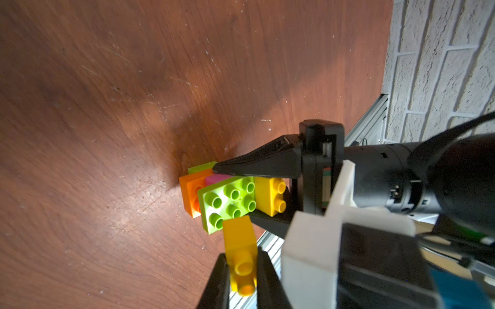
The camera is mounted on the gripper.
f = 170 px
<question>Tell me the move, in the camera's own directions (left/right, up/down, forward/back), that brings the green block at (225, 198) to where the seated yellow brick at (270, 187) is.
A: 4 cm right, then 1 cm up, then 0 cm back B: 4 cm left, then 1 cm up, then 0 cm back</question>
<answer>A</answer>
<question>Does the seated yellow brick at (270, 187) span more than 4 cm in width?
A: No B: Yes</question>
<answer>A</answer>
